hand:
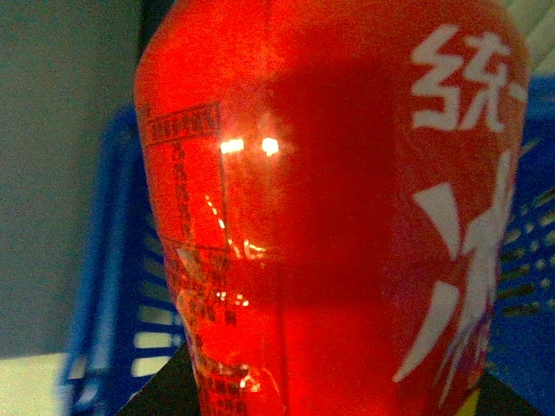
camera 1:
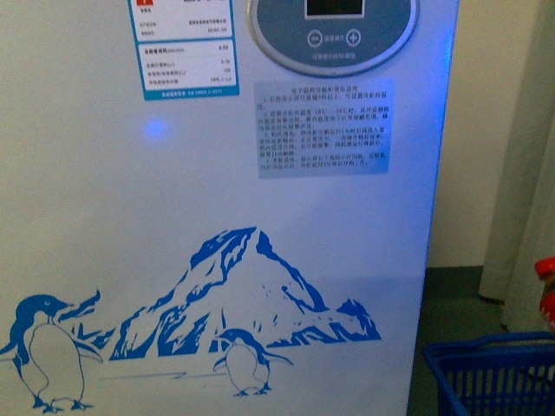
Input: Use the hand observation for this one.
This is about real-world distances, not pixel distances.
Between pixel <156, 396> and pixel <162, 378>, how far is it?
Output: 0.5 cm
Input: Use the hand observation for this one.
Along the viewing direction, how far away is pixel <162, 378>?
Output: 7.5 cm
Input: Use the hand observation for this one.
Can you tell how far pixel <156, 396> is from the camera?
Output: 7.0 cm
